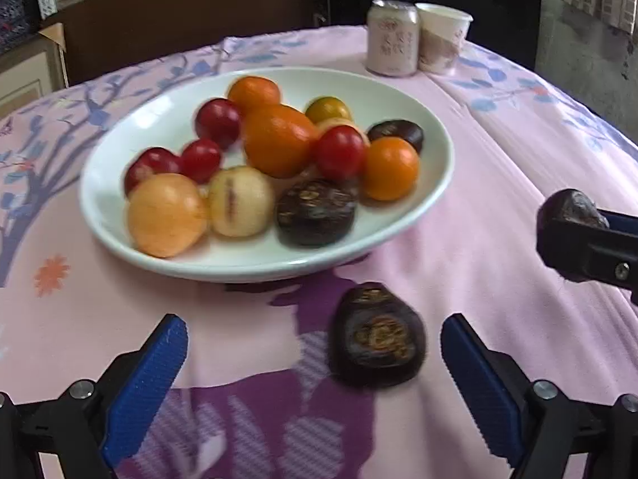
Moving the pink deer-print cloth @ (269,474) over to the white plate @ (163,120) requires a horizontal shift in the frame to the left.
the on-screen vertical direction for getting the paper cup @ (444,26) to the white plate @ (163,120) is down
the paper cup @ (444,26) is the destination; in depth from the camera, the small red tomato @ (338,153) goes farther
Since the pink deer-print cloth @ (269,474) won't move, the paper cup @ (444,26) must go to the left in the image to meet it.
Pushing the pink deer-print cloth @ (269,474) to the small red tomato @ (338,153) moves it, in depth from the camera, farther
